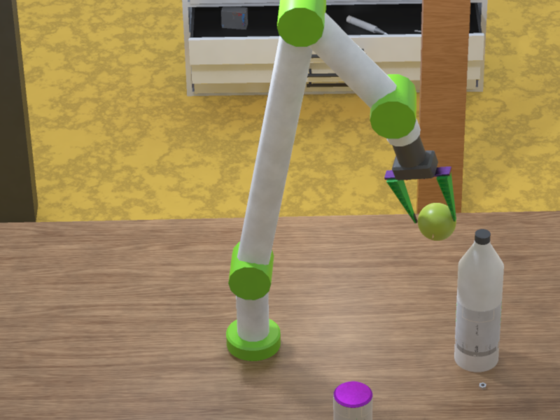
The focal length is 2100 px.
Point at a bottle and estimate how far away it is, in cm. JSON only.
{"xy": [479, 306], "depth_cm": 405.3}
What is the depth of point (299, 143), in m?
5.91
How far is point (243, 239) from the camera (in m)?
4.05
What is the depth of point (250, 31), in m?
5.98
